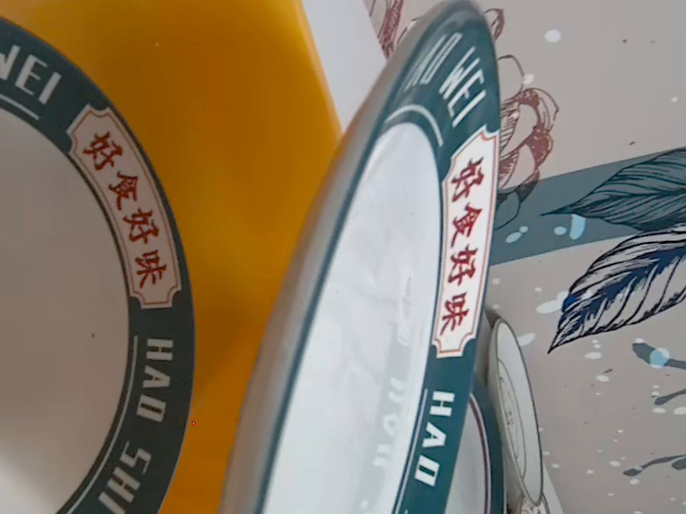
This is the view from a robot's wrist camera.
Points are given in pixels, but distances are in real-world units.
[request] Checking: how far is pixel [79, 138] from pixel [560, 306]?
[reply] about 62.8cm
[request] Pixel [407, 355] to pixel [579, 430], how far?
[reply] about 74.2cm
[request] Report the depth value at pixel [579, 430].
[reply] about 87.9cm
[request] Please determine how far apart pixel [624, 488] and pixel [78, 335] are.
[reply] about 88.8cm
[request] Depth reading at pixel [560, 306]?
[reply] about 74.9cm
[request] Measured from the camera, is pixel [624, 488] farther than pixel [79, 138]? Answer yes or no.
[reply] yes
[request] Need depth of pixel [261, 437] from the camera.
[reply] about 8.7cm
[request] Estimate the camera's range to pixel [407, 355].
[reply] about 20.8cm
